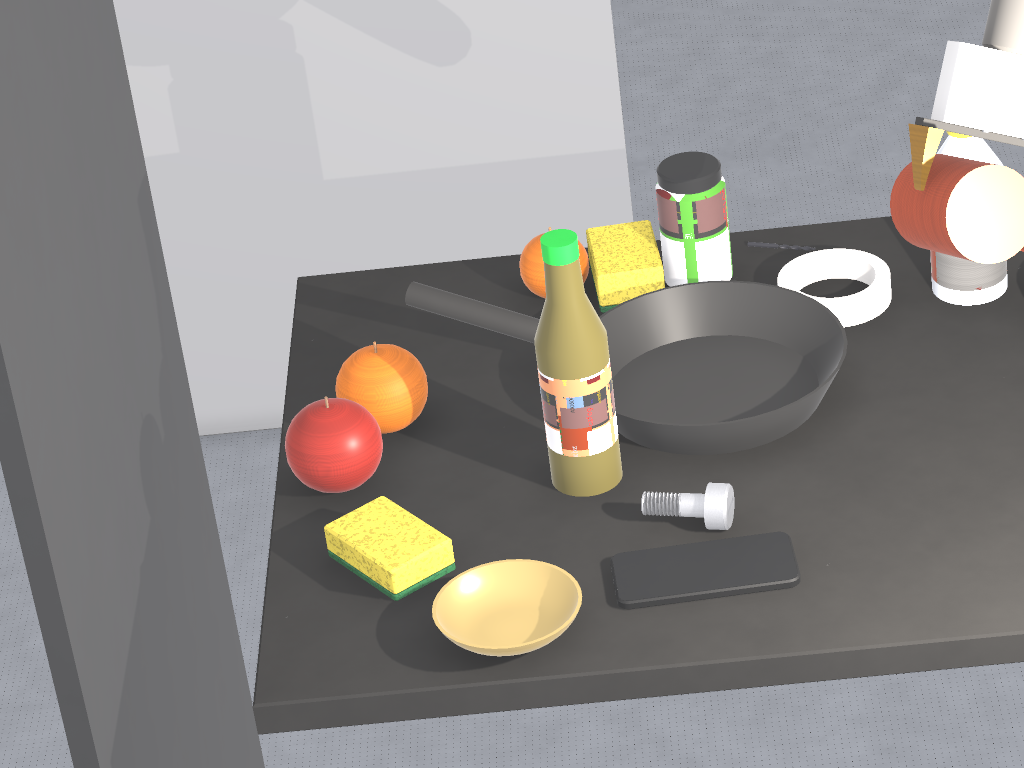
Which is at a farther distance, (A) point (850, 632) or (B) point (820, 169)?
(B) point (820, 169)

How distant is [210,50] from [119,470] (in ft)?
5.17

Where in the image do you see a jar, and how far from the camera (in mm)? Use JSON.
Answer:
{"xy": [693, 219], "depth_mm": 2748}

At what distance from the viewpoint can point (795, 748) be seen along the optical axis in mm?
3625

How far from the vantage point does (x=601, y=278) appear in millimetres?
2768

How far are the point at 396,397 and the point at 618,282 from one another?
0.28 metres

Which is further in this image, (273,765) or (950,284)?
(273,765)

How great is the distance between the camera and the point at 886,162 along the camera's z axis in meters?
4.85

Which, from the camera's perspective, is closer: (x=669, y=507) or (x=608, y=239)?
(x=669, y=507)

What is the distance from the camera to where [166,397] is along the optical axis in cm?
284.4

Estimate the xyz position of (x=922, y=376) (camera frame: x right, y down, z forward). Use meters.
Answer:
(0.356, -0.007, 2.633)

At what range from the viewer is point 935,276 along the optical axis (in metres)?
2.73

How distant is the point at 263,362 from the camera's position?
4.31 metres

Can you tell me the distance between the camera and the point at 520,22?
4.04 m

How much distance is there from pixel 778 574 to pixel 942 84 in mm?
413

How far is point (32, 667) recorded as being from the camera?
3.94 metres

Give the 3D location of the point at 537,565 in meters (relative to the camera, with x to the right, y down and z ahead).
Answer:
(0.020, 0.144, 2.412)

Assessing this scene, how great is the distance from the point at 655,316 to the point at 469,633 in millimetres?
454

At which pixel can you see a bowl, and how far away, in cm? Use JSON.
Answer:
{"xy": [507, 606], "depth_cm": 240.6}
